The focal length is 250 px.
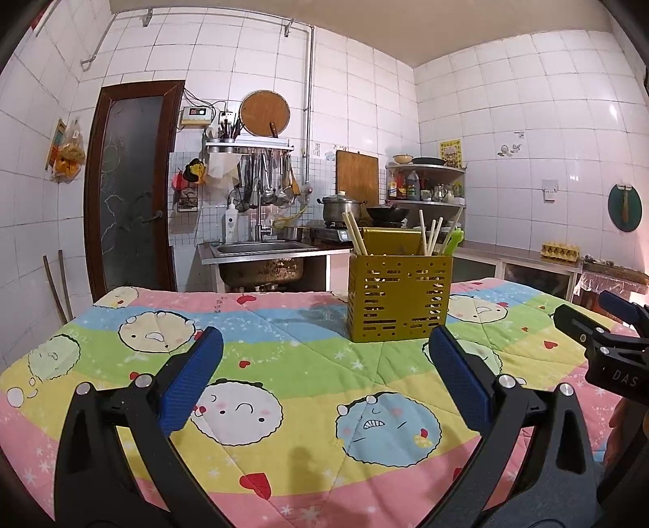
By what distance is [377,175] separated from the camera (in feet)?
6.803

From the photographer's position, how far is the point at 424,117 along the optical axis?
2.226 meters

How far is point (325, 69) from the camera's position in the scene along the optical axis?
1.681 meters

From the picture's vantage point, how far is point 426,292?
1.141 ft

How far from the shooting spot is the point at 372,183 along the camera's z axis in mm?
2057

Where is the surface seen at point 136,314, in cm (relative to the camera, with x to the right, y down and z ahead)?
(-34.5, 10.3, 35.6)

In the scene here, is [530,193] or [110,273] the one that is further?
[530,193]

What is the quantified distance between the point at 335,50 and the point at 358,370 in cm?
246.0

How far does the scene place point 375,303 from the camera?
34.6 cm

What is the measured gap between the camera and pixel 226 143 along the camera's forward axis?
1.348m

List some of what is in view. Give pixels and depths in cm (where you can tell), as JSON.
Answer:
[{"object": "yellow slotted utensil holder", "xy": [399, 296], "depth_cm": 34.7}, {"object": "quilted cover", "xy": [308, 468], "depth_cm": 14.1}, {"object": "green utensil", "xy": [454, 241], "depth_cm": 33.8}, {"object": "sink", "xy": [264, 247]}, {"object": "pot", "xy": [340, 206]}]

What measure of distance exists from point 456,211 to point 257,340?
2238 mm

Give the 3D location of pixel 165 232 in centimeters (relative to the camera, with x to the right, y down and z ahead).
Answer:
(-100.1, -16.6, 135.0)

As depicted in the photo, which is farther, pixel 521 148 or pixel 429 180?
pixel 429 180

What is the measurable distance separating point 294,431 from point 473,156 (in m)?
2.412

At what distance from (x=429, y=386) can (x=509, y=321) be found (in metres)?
0.259

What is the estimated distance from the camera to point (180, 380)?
68 mm

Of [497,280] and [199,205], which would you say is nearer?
[497,280]
